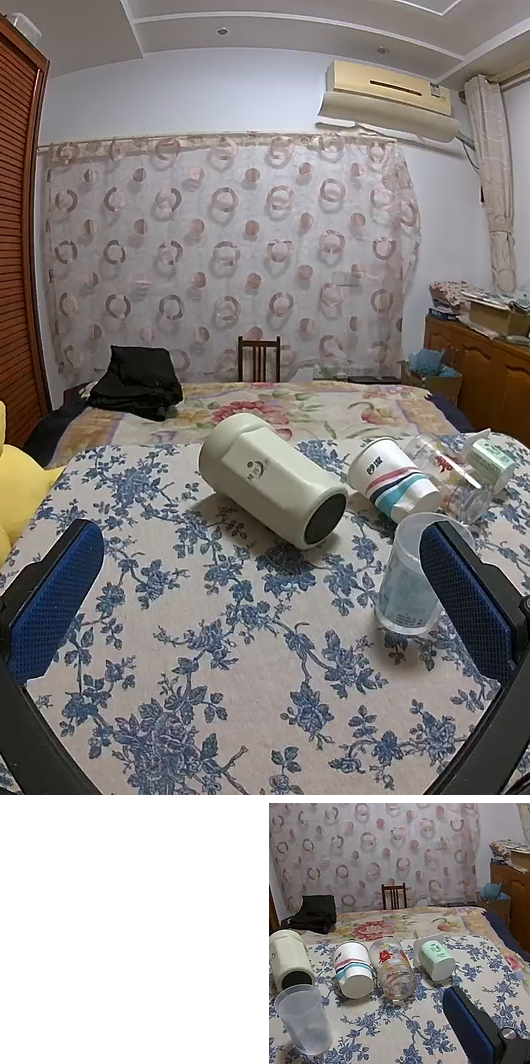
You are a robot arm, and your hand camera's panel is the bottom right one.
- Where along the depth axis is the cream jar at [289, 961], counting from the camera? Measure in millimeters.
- 314 millimeters
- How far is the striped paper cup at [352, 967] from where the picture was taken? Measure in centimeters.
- 32.0 centimeters
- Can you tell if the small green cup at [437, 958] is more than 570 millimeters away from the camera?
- No
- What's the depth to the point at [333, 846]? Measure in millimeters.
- 2008 millimeters
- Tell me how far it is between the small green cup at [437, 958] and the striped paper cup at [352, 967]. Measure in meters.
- 0.135 meters
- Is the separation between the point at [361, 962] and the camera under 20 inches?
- Yes
